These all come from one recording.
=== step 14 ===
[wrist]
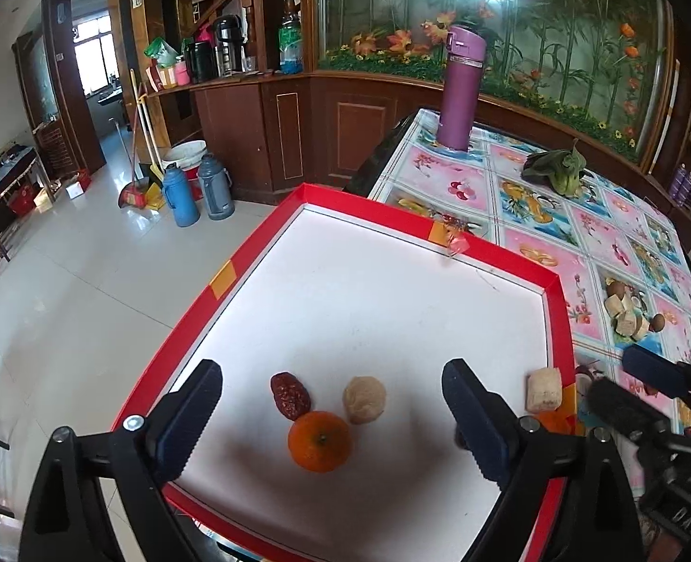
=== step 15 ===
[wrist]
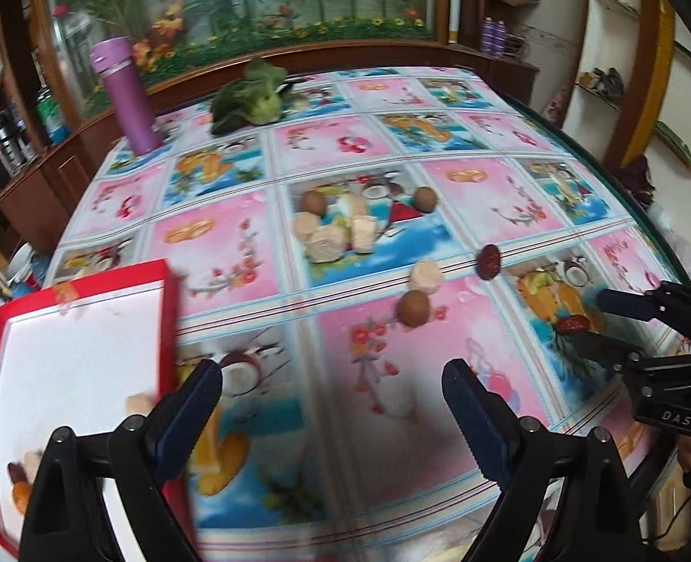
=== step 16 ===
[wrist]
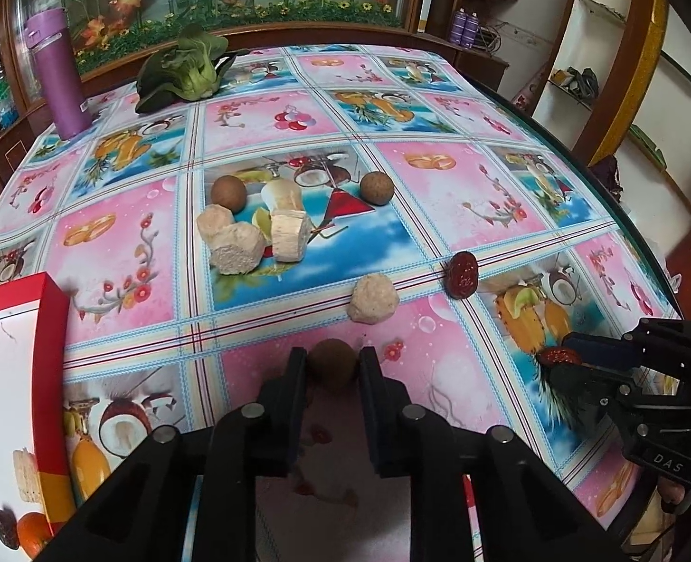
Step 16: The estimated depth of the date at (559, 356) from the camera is 134 mm.
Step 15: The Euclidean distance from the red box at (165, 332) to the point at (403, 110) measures 434 mm.
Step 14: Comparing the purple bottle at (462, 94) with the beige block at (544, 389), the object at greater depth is the purple bottle.
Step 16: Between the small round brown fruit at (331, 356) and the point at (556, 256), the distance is 205 mm.
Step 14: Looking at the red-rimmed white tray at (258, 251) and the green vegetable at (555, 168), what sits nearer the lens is the red-rimmed white tray.
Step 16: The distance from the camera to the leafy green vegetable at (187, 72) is 235 mm.
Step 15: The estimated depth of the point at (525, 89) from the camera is 1149 mm.
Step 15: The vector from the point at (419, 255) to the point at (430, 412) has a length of 118 mm.
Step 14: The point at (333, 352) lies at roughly 184 mm from the camera.
